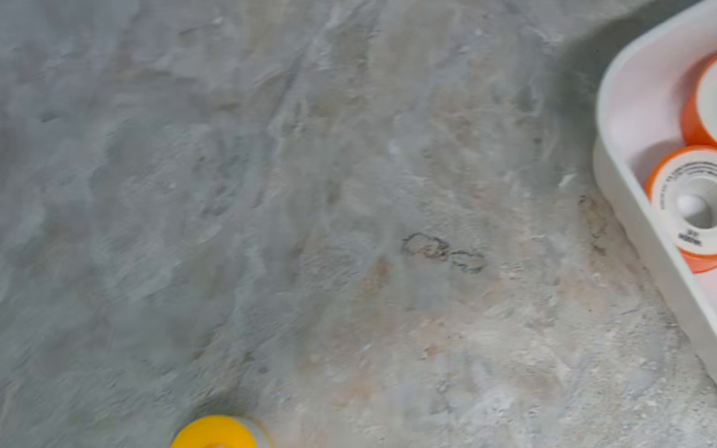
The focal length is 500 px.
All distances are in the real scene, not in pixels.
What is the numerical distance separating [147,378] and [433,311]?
0.664 ft

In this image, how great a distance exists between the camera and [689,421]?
0.849ft

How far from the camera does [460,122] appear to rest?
0.363 meters

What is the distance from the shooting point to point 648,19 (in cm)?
35.0

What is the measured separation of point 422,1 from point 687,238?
0.838 feet

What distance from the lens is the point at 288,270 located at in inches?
14.31

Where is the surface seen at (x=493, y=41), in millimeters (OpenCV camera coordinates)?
(102, -124, 377)

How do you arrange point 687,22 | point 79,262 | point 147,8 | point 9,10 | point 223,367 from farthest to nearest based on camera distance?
1. point 9,10
2. point 147,8
3. point 79,262
4. point 223,367
5. point 687,22

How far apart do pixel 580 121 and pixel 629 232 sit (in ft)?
0.280

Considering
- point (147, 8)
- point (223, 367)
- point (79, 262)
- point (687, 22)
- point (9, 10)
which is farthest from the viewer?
point (9, 10)

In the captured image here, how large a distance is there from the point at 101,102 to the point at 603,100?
372 millimetres

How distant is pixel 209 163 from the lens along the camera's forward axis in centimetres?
40.6

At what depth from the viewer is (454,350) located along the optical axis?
12.36 inches

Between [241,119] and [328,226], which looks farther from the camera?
[241,119]

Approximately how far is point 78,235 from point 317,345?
0.653ft

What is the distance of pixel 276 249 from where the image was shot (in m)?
0.371

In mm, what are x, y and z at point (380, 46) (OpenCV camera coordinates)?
(21, -122, 401)

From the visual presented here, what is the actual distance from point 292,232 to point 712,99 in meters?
0.294

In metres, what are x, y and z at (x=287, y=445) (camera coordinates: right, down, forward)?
(-0.046, 0.138, 0.327)

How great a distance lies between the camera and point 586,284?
0.990ft

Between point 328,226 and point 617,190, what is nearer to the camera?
point 617,190

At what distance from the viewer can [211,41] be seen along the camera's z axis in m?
0.440

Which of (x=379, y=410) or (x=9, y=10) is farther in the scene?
(x=9, y=10)
